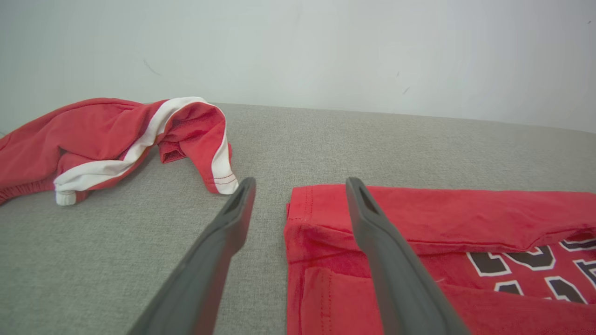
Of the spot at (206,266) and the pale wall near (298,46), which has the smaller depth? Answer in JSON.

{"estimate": "spot at (206,266)"}

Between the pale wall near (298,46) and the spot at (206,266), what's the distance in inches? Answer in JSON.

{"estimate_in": 18.7}

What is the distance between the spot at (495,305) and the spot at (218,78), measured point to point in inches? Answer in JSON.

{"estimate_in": 21.0}

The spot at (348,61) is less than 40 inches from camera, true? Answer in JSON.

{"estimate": true}

